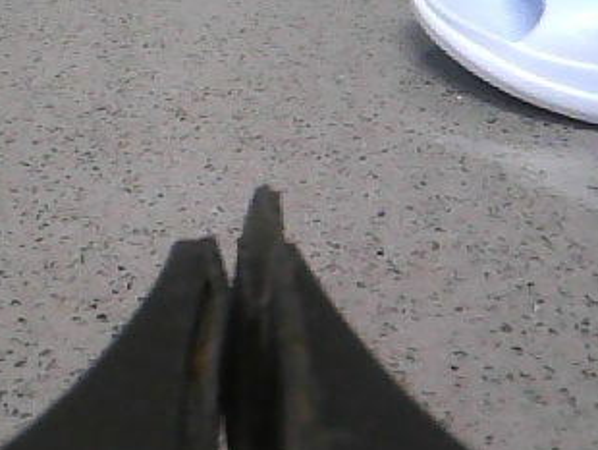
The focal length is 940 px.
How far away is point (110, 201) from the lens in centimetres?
27.9

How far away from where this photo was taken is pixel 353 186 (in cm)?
29.7

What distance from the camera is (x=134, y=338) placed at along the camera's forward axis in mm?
94

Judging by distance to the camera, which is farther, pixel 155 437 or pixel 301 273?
pixel 301 273

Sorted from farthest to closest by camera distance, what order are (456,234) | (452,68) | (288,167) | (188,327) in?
(452,68) → (288,167) → (456,234) → (188,327)

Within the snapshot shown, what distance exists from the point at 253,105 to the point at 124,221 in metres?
0.086

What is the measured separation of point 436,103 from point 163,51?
11.1 cm

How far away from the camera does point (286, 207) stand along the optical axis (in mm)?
285

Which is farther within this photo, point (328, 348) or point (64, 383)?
point (64, 383)

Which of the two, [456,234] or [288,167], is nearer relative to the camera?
[456,234]

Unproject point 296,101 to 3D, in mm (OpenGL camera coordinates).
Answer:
(-1, 45, -345)

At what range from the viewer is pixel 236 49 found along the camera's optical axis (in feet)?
1.251

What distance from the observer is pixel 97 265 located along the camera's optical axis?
9.98 inches

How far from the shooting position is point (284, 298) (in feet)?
0.343

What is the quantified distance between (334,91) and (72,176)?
0.112m

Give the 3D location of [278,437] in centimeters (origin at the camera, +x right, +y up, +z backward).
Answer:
(-0.2, -1.8, -8.4)

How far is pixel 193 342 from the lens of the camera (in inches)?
3.75

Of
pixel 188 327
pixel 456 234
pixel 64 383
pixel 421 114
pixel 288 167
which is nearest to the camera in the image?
pixel 188 327

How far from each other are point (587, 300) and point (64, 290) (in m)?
0.136

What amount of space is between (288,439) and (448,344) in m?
0.163

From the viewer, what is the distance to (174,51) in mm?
375

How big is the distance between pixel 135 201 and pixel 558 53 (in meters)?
0.162

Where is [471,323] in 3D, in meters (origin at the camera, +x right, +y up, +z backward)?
(0.043, -0.024, -0.246)
